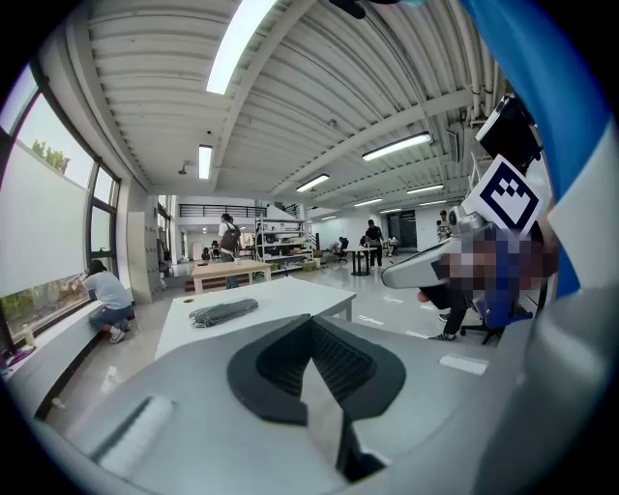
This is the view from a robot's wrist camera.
Where along the depth axis is point column 258, row 166, counting from the camera, in centimetres? A rough figure will do. Don't use digits.
Answer:
three hundred twenty-six centimetres
How far off is point column 216, row 211 from whoever took this picture, in centimetres? A rough figure will do. Don't use digits.
Answer:
four hundred seventy-one centimetres
Tell me the distance from the viewpoint to point column 380, row 127. [centimetres] A rough figure will do. Don't use digits.
Answer:
one hundred eighty-nine centimetres
Quick one: depth of point column 358, row 303, in centimetres? A rough figure will do. Don't use digits.
Answer:
two hundred thirty-four centimetres
I need the actual distance from point column 216, row 211 to point column 182, row 301, not the on-screen one. [centimetres] A rough figure will do. Don't use digits.
Answer:
five hundred twelve centimetres
